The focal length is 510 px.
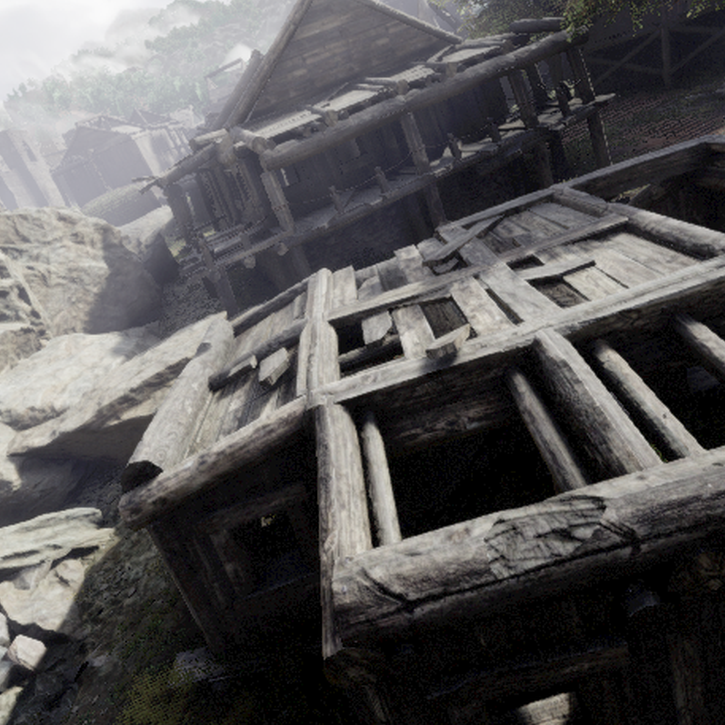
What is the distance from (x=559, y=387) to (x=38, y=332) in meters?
16.6

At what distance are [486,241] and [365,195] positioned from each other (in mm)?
8175

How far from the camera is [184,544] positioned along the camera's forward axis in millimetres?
5830

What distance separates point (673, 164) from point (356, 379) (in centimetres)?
723

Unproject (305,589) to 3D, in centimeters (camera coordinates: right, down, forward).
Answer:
(-68, 265, 605)

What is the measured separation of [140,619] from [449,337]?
648 centimetres

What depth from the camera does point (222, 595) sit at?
615cm

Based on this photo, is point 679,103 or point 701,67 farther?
point 701,67

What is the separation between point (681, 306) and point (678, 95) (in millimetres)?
26641

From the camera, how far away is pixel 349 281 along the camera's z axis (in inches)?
333

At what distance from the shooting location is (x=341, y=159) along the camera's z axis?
1632 cm

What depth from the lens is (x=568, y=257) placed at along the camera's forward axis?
6293mm

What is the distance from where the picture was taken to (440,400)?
5067mm

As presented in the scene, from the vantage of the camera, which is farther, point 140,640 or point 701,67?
point 701,67

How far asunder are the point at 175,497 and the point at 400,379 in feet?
9.00

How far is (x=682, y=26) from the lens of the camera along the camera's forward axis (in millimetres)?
24883

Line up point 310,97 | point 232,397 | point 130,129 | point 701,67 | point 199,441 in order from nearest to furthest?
point 199,441
point 232,397
point 310,97
point 701,67
point 130,129

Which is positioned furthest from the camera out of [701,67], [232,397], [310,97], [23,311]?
[701,67]

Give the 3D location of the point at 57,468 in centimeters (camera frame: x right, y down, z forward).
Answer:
(-671, 232, 1103)

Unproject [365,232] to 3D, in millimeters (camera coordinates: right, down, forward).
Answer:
(90, -4485, 17237)

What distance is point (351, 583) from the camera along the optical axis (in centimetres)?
329

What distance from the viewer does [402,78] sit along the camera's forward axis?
15.3 m

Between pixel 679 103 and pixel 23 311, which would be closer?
pixel 23 311
